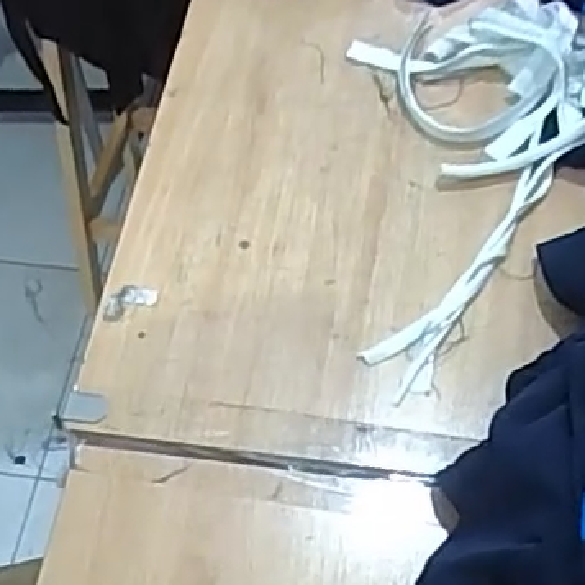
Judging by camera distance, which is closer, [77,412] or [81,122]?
[77,412]

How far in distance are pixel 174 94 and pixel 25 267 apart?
104.5 centimetres

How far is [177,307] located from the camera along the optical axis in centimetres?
63.5

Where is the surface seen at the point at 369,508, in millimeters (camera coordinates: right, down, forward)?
(47, 132, 542)

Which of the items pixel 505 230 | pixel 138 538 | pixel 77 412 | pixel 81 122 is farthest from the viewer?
pixel 81 122

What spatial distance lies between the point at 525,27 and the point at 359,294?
26.8 centimetres

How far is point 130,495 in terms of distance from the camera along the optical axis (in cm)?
55.1

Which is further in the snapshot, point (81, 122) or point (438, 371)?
point (81, 122)

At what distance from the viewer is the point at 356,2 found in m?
0.837

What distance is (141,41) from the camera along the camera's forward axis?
108.1 cm

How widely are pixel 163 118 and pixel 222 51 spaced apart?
8.1cm

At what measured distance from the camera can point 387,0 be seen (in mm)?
828

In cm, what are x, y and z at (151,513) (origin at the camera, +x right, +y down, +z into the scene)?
(-8.6, 13.5, 54.3)

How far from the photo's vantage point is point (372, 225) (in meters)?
0.668

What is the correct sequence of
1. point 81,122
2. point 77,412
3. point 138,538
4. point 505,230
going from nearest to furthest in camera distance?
1. point 138,538
2. point 77,412
3. point 505,230
4. point 81,122

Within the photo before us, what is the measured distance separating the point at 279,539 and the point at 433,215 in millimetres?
272

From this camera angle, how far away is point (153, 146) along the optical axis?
0.744 meters

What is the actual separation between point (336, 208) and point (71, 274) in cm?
112.0

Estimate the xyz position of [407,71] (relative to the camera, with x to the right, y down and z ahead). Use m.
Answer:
(0.092, -0.176, 0.763)

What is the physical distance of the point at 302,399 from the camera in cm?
58.5

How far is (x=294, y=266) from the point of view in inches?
25.75

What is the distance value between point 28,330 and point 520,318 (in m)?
1.188

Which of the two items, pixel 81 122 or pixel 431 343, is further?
pixel 81 122
